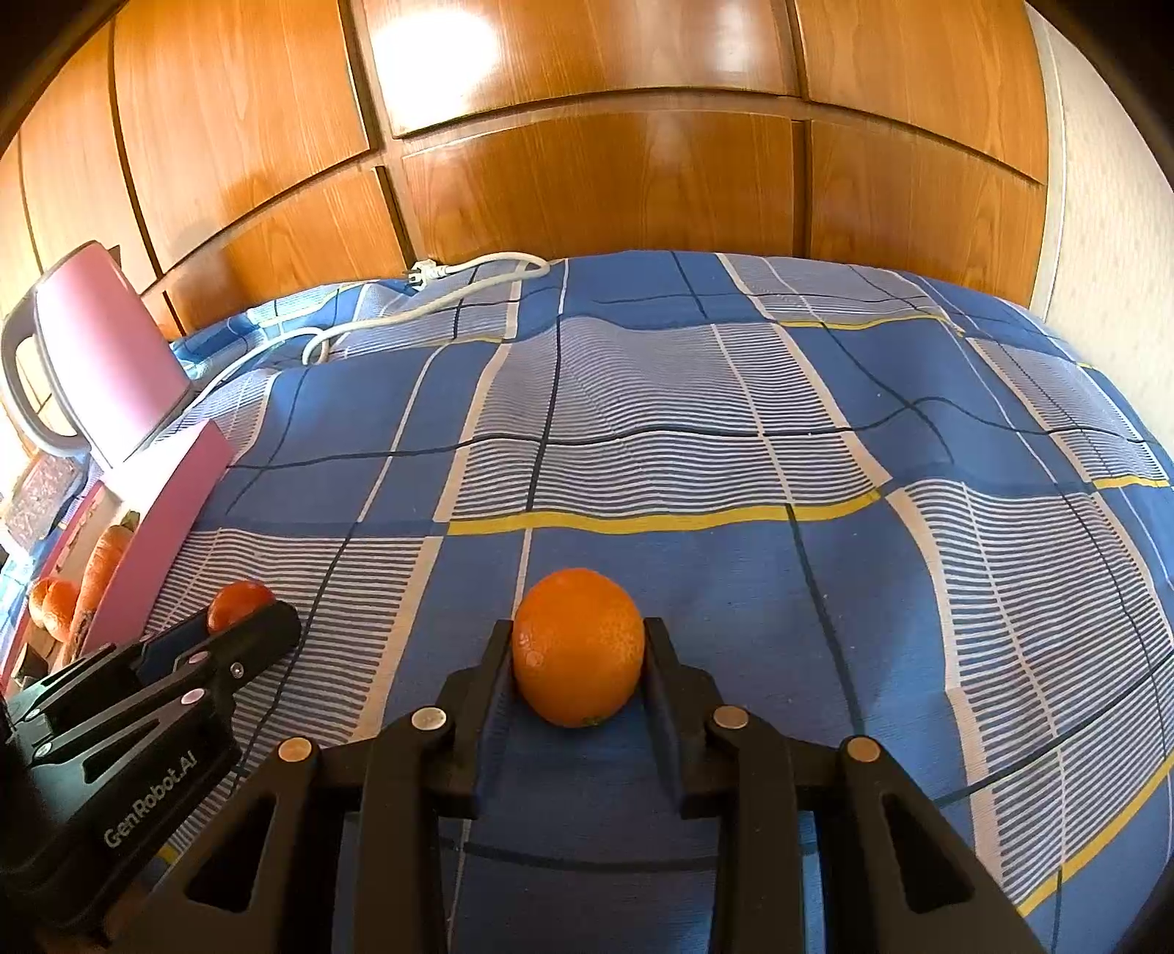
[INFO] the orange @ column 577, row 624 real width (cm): 3.1
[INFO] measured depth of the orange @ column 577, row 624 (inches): 3.9
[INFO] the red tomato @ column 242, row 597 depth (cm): 12.4
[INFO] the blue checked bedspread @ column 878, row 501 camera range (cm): 13.6
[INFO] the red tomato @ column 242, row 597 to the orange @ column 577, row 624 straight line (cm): 11.9
